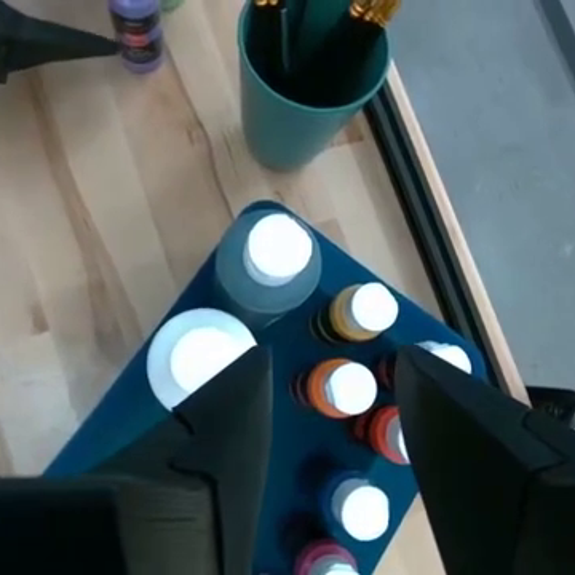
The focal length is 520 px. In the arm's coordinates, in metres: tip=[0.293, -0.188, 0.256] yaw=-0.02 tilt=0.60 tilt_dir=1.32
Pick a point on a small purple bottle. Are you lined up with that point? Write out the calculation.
Small purple bottle: pixel (144, 34)
Where the gripper would land if lowered vertically: (252, 396)
Gap right in the image ≈ -0.082 m
Gap up in the image ≈ 0.236 m
Image right, in the arm's axes = (cos(yaw), sin(yaw)) = (cos(-0.02), sin(-0.02)) = (1.000, -0.020)
Image up, in the arm's axes = (-sin(yaw), cos(yaw)) = (0.020, 1.000)
Move = gap right * image right + gap up * image up = -0.082 * (1.000, -0.020) + 0.236 * (0.020, 1.000) = (-0.077, 0.238) m
New position = tip + move = (0.293, -0.188) + (-0.077, 0.238) = (0.216, 0.050) m
Distance to move = sqrt((-0.077)^2 + 0.238^2) = 0.250 m
Lined up (within 0.02 m)? 0.250 >= 0.02, so no
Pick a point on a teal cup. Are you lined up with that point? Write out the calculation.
Teal cup: pixel (289, 128)
Where the gripper would land if lowered vertically: (252, 396)
Gap right in the image ≈ 0.012 m
Gap up in the image ≈ 0.153 m
Image right, in the arm's axes = (cos(yaw), sin(yaw)) = (cos(-0.02), sin(-0.02)) = (1.000, -0.020)
Image up, in the arm's axes = (-sin(yaw), cos(yaw)) = (0.020, 1.000)
Move = gap right * image right + gap up * image up = 0.012 * (1.000, -0.020) + 0.153 * (0.020, 1.000) = (0.015, 0.153) m
New position = tip + move = (0.293, -0.188) + (0.015, 0.153) = (0.308, -0.035) m
Distance to move = sqrt(0.015^2 + 0.153^2) = 0.154 m
Lined up (within 0.02 m)? 0.154 >= 0.02, so no
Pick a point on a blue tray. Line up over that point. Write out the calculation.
Blue tray: pixel (310, 436)
Where the gripper would land if lowered vertically: (252, 396)
Gap right in the image ≈ 0.043 m
Gap up in the image ≈ -0.028 m
Image right, in the arm's axes = (cos(yaw), sin(yaw)) = (cos(-0.02), sin(-0.02)) = (1.000, -0.020)
Image up, in the arm's axes = (-sin(yaw), cos(yaw)) = (0.020, 1.000)
Move = gap right * image right + gap up * image up = 0.043 * (1.000, -0.020) + (-0.028) * (0.020, 1.000) = (0.042, -0.029) m
New position = tip + move = (0.293, -0.188) + (0.042, -0.029) = (0.335, -0.217) m
Distance to move = sqrt(0.042^2 + (-0.029)^2) = 0.051 m
Lined up before moving (within 0.02 m)? 0.051 >= 0.02, so no
